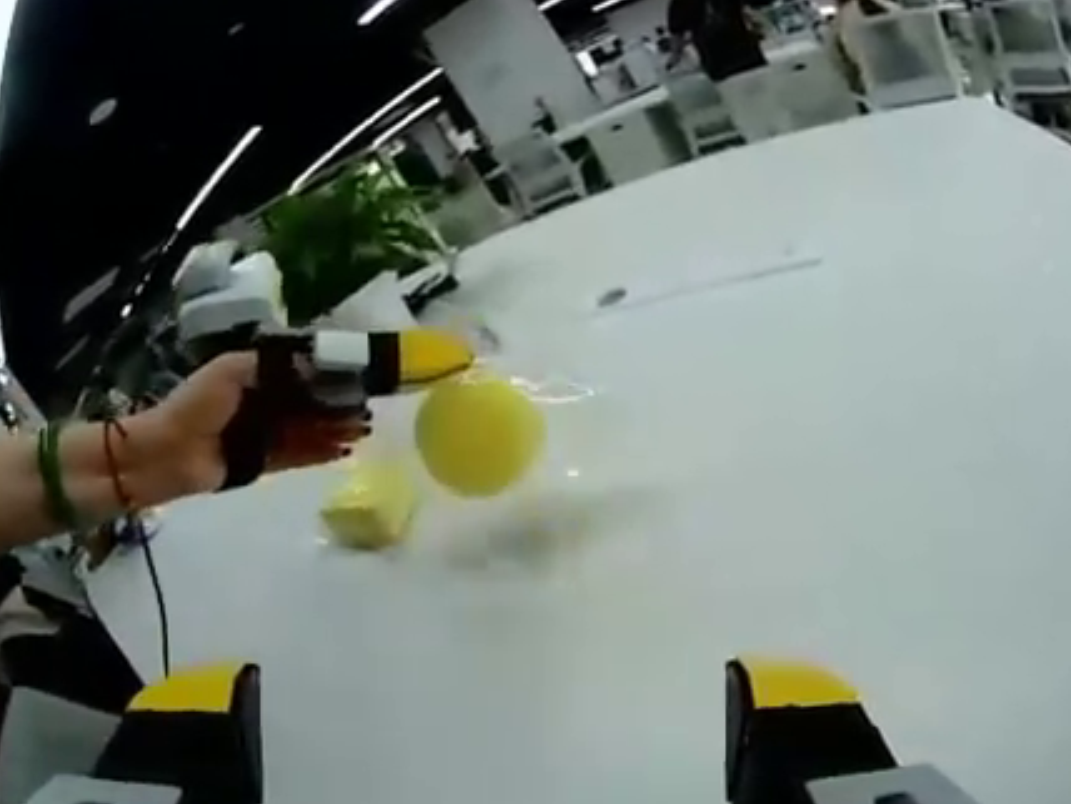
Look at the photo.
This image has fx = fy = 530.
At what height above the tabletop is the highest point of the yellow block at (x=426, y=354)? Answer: about 15.1 centimeters
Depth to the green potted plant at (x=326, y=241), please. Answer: about 76.4 centimeters
